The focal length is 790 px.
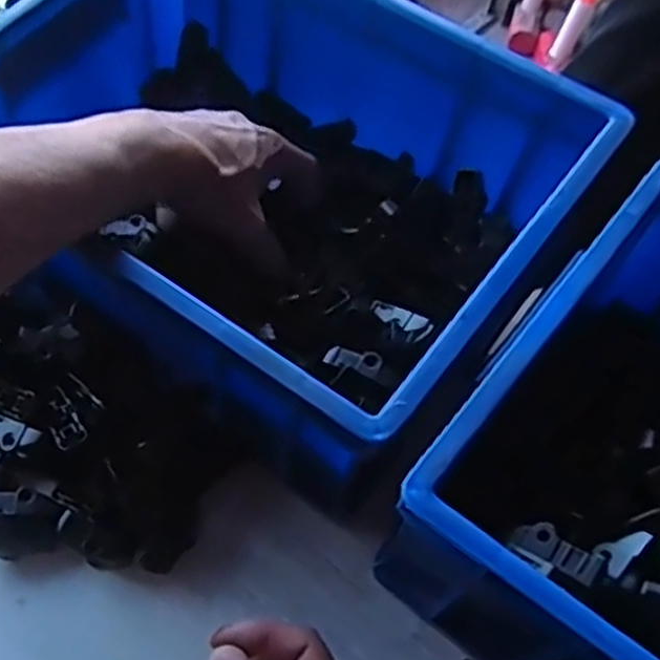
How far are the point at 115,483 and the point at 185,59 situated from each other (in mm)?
353

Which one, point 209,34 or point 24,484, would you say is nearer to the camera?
point 24,484

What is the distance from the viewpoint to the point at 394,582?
1.450 feet

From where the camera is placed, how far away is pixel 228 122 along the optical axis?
483 mm

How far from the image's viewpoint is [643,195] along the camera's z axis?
17.75 inches

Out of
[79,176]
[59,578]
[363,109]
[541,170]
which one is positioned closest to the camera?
[79,176]

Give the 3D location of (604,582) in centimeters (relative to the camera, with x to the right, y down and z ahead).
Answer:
(12.9, 12.1, 38.5)

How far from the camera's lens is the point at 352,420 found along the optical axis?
0.363 m

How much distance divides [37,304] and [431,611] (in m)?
0.304

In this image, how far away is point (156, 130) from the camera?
1.378 ft

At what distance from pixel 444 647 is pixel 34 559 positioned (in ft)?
0.778

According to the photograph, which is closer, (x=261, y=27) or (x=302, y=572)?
(x=302, y=572)

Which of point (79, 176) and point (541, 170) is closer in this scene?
point (79, 176)

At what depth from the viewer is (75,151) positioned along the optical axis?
378 mm

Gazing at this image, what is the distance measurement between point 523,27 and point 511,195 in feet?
4.883

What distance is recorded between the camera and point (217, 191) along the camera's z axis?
0.450 meters

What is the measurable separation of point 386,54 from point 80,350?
276 mm

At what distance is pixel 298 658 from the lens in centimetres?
35.8

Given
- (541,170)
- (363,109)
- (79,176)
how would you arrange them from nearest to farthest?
(79,176) → (541,170) → (363,109)

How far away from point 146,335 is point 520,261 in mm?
205

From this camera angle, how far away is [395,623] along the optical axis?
1.452ft

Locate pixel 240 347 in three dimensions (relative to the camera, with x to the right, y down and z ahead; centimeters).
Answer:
(-4.3, 0.9, 37.9)

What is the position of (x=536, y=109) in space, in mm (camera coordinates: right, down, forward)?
(120, -129, 508)
